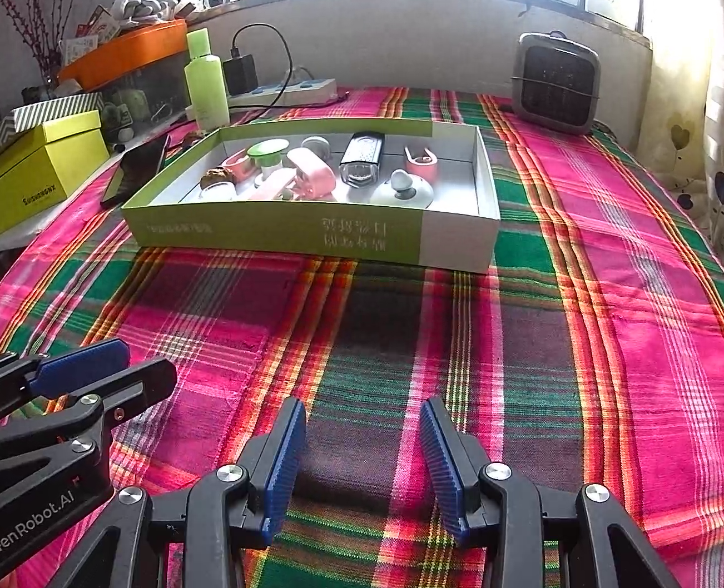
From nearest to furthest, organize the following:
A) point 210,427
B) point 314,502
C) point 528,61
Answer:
point 314,502, point 210,427, point 528,61

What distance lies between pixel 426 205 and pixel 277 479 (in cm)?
16.6

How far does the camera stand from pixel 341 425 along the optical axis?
4.84 inches

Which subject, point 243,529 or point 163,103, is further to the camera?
point 163,103

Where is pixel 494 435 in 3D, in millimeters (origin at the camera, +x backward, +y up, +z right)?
(-115, -53, 51)

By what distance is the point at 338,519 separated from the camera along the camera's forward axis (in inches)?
3.83

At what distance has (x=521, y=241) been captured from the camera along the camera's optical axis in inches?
7.66

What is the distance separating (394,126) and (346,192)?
0.271 feet

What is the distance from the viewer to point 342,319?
0.16m

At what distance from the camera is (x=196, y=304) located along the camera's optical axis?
0.569 ft

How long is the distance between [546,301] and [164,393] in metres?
0.19

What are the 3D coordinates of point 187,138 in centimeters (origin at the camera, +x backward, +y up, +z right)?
(-33.1, 18.5, -20.1)

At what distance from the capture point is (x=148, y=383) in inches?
4.52

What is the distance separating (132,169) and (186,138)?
0.256 feet

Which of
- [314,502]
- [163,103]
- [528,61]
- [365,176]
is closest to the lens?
[314,502]

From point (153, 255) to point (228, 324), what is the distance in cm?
10.0

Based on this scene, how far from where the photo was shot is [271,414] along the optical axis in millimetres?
127

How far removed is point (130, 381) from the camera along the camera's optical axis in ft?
0.35

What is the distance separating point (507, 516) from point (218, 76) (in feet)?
1.66

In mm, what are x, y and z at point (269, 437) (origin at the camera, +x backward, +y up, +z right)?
(-92, -42, -27)

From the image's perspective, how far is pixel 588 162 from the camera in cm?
29.7

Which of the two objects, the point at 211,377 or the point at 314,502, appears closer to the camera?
the point at 314,502

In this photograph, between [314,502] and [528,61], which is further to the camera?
[528,61]
